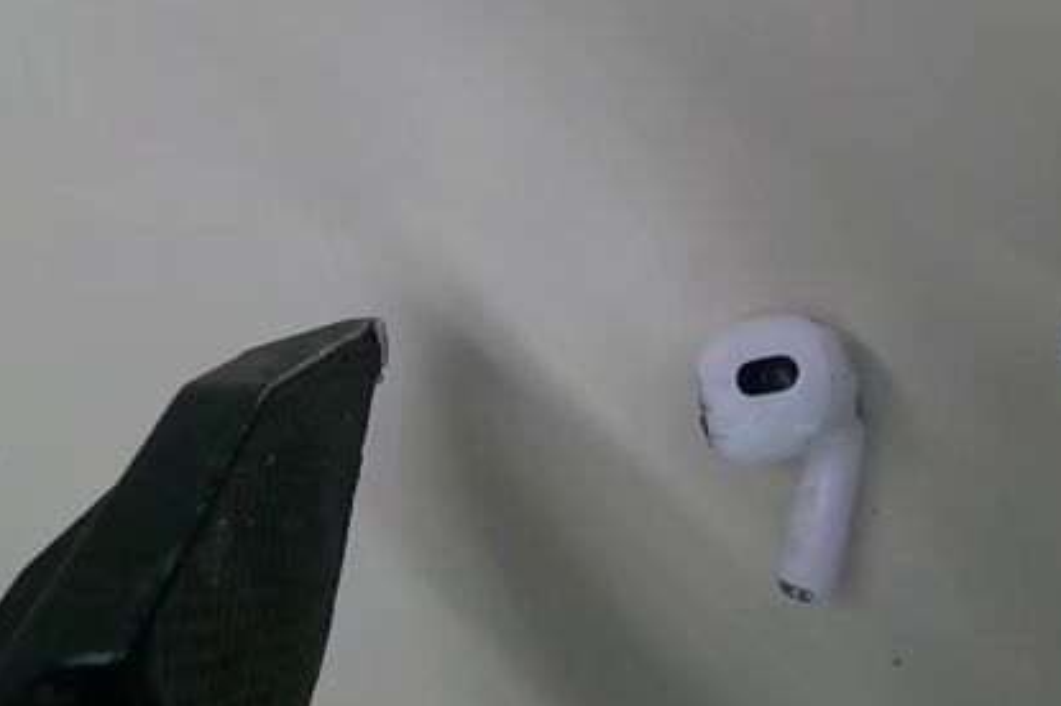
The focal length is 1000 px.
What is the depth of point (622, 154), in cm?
11.3
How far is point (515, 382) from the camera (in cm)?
11.3
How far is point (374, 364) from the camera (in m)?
0.098
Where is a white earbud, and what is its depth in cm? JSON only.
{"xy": [775, 379], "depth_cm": 10.4}
